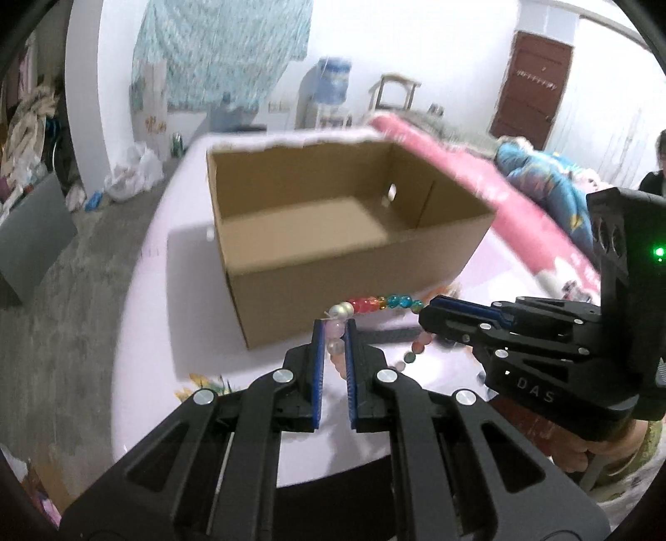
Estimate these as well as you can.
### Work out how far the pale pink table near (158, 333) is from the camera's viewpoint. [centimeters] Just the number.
21

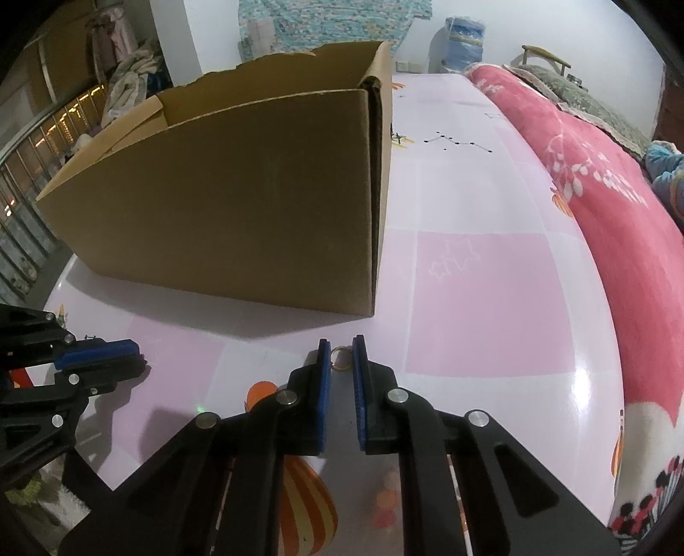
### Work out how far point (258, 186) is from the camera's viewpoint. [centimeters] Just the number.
7

